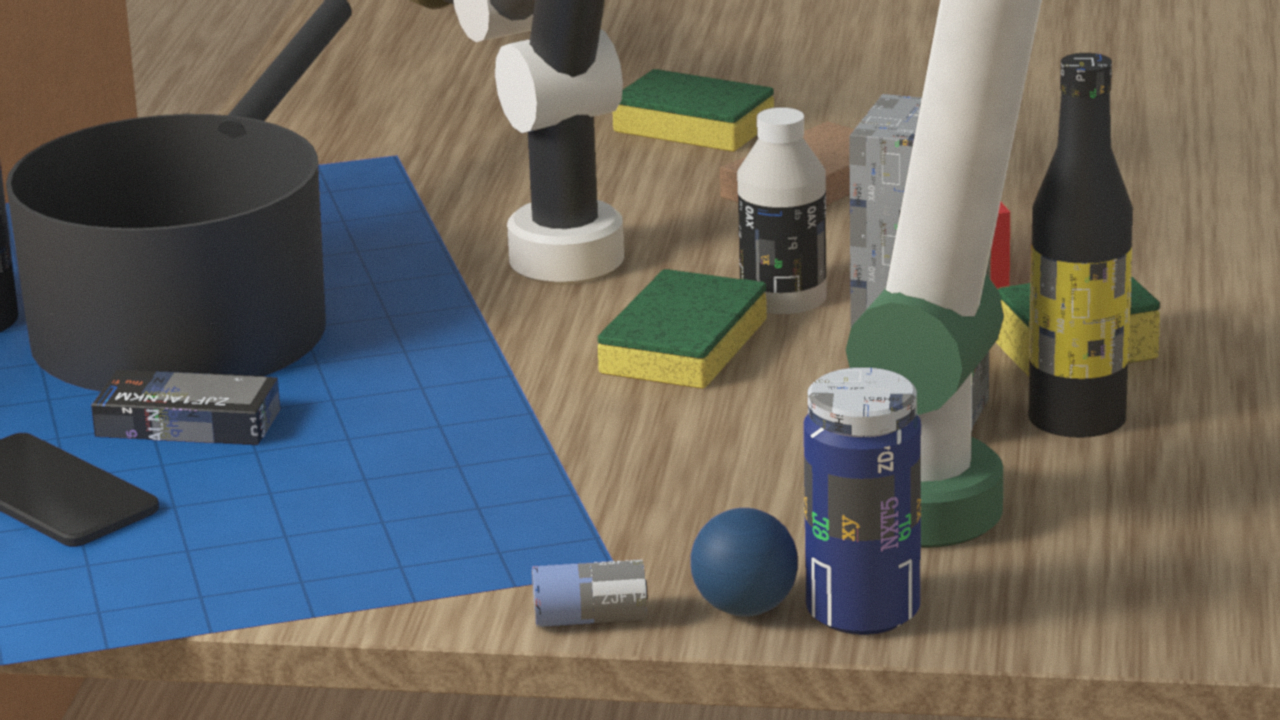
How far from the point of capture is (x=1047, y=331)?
6.711ft

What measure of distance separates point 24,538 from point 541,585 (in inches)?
13.08

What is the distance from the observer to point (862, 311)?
80.34 inches

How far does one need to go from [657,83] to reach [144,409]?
2.007 ft

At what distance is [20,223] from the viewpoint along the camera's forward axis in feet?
7.077

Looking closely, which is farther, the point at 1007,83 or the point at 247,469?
the point at 247,469

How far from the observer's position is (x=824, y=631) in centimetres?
186.3

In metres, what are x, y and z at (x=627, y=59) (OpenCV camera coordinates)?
(-0.010, -0.237, 2.691)

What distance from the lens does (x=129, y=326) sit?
2138 mm

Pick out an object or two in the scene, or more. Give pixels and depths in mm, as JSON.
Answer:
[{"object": "jar", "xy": [862, 501], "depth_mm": 1816}]

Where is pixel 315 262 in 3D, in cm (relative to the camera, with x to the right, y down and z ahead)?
(-20.9, -6.3, 220.2)

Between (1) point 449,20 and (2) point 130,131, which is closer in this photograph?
(2) point 130,131

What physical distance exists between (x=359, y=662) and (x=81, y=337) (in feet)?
1.281

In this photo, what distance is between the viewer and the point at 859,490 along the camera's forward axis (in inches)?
71.40

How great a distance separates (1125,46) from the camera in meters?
2.682

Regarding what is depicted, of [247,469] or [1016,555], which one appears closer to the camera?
[1016,555]

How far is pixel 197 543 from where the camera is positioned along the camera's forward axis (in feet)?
6.486

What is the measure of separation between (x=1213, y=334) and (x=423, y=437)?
515 millimetres
